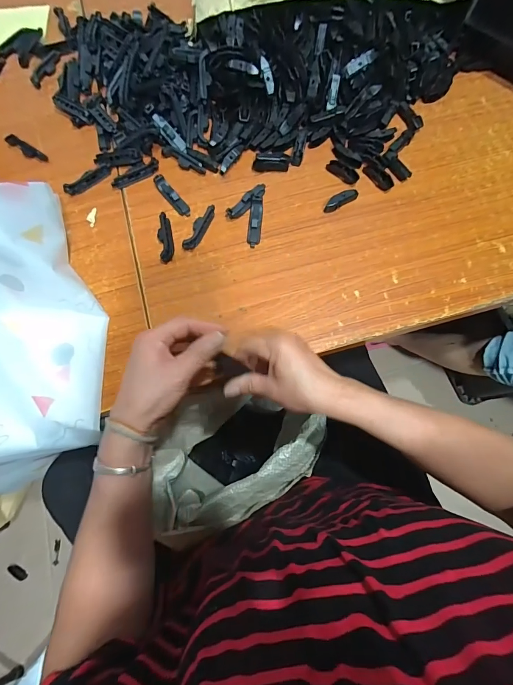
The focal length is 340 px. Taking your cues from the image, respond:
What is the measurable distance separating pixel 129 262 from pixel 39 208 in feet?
0.382

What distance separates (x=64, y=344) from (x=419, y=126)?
60.6 cm

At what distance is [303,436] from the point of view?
1.565 ft

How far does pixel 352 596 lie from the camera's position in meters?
0.236

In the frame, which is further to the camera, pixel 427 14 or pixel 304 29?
pixel 427 14

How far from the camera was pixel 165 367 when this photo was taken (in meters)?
0.321

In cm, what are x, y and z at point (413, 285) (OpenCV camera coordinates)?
(21.1, -7.6, 45.5)

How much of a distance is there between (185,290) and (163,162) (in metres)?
0.211

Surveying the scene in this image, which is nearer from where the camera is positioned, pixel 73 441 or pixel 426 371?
pixel 73 441

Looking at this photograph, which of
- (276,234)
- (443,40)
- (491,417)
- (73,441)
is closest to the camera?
(73,441)

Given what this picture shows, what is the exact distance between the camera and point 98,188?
0.505m

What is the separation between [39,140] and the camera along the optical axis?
53.2 centimetres

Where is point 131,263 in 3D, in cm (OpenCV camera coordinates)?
(-17.5, -11.0, 47.0)

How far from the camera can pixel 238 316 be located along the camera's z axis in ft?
1.463

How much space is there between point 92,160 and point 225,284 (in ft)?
0.957

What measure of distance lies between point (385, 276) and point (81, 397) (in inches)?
16.64

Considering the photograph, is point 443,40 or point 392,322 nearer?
point 392,322

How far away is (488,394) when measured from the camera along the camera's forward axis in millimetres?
946

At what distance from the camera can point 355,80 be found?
501mm

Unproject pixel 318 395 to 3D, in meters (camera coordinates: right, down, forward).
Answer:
(0.062, 0.053, 0.339)

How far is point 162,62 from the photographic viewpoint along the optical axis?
0.498 m

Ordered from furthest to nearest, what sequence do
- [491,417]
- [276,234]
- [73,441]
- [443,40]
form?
1. [491,417]
2. [443,40]
3. [276,234]
4. [73,441]

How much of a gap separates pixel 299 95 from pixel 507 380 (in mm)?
644
